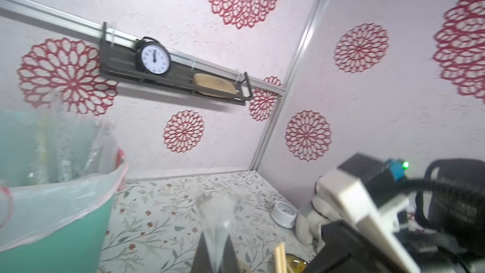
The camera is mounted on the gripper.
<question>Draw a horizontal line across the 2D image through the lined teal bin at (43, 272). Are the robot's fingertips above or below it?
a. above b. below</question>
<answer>a.</answer>
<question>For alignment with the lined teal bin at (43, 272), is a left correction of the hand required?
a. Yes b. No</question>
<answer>a.</answer>
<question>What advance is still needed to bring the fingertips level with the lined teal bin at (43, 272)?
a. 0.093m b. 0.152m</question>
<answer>a.</answer>
